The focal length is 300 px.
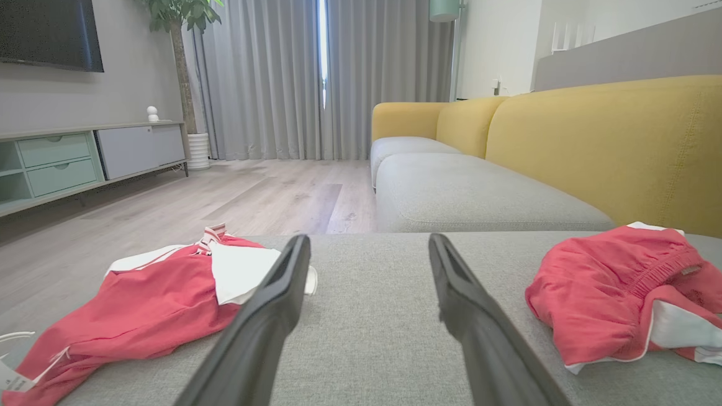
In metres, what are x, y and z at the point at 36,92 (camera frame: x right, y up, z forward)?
(-1.977, 0.679, 1.816)

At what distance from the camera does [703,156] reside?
0.607 metres

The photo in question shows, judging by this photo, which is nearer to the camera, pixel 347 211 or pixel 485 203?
pixel 485 203

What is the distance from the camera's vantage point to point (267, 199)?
6.869 feet

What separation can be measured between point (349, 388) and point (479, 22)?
3175 millimetres

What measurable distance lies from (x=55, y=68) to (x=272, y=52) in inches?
81.65

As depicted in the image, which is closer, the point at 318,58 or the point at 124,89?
the point at 124,89

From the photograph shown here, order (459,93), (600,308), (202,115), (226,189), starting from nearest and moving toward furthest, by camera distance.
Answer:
(600,308), (226,189), (459,93), (202,115)

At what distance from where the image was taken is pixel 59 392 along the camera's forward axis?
0.702 ft

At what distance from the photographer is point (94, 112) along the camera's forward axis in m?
2.239

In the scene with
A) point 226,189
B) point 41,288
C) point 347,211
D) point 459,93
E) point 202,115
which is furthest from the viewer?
point 202,115

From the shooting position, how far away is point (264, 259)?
322mm

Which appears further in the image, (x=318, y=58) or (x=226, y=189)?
(x=318, y=58)

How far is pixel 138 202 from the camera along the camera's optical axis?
203.3 cm

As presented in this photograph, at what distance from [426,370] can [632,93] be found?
961 millimetres

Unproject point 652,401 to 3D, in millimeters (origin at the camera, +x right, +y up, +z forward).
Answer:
(218, -148, 201)

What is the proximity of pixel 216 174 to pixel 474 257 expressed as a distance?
2956mm

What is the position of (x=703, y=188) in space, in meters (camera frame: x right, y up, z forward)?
(0.762, 0.035, 0.623)

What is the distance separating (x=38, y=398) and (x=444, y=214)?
0.699 metres

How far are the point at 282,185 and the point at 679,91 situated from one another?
7.492ft

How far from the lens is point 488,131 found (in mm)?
1732

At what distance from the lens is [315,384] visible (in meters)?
0.227

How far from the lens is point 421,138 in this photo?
264.6 centimetres
